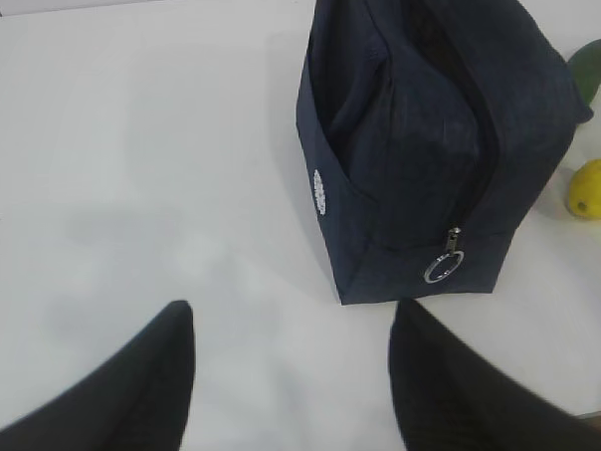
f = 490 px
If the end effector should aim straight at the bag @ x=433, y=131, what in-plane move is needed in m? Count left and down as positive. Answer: (-0.073, -0.019)
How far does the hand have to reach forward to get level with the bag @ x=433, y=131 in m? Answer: 0.143
